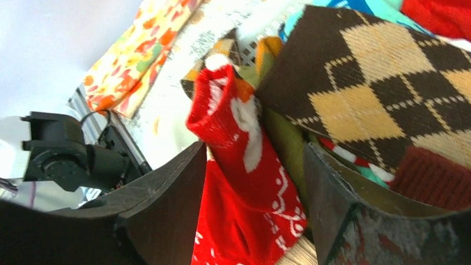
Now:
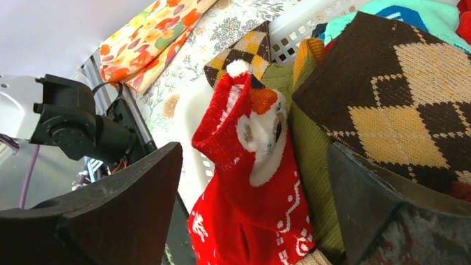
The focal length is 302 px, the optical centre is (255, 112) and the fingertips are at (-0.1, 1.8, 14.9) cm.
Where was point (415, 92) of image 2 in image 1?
[365, 71]
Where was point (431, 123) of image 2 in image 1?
[384, 97]
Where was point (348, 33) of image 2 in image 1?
[298, 26]
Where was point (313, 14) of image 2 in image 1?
[276, 15]
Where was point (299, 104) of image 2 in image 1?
[262, 99]
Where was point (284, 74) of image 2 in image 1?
[251, 75]
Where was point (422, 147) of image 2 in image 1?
[379, 121]
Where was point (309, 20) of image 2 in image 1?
[273, 21]
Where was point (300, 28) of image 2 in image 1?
[266, 29]
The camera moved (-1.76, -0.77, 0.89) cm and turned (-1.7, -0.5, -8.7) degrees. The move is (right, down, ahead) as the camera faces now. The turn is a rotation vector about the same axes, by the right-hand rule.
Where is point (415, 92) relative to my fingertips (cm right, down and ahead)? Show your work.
Same point in image 1: (365, 71)
Lens distortion: small
Without the rotation = (365, 71) rotated by (1.7, 0.5, 8.7) degrees = (374, 79)
Disparity in x = 374 - 415 = -41 px
Pixels from centre = 374 - 255 = 119 px
Depth = (focal length * move right - pixels from centre * move ahead) / disparity = (302 * (-1.76) - 119 * 0.89) / (-41) = (-531.52 - 105.91) / (-41) = -637.43 / (-41) = 15.5 cm
Right of the camera = (x - centre x) * depth / focal length = (415 - 255) * 15.5 / 302 = 8.2 cm
Down from the camera = (y - centre y) * depth / focal length = (92 - 112) * 15.5 / 302 = -1.0 cm
Offset = (right, down, depth) - fingertips = (8.2, -1.0, 15.5) - (-0.1, 1.8, 14.9) = (8.3, -2.8, 0.6) cm
Would the fingertips close on that exact spot? no
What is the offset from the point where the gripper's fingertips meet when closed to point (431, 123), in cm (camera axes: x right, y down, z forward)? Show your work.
Same point in image 1: (384, 97)
Lens distortion: small
Without the rotation = (384, 97) rotated by (1.7, 0.5, 8.7) degrees = (389, 108)
Disparity in x = 389 - 431 = -42 px
Pixels from centre = 389 - 255 = 134 px
Depth = (focal length * move right - pixels from centre * move ahead) / disparity = (302 * (-1.76) - 134 * 0.89) / (-42) = (-531.52 - 119.26) / (-42) = -650.78 / (-42) = 15.5 cm
Right of the camera = (x - centre x) * depth / focal length = (431 - 255) * 15.5 / 302 = 9.0 cm
Down from the camera = (y - centre y) * depth / focal length = (123 - 112) * 15.5 / 302 = 0.6 cm
Offset = (right, down, depth) - fingertips = (9.0, 0.6, 15.5) - (-0.1, 1.8, 14.9) = (9.1, -1.2, 0.6) cm
Would the fingertips close on that exact spot? no
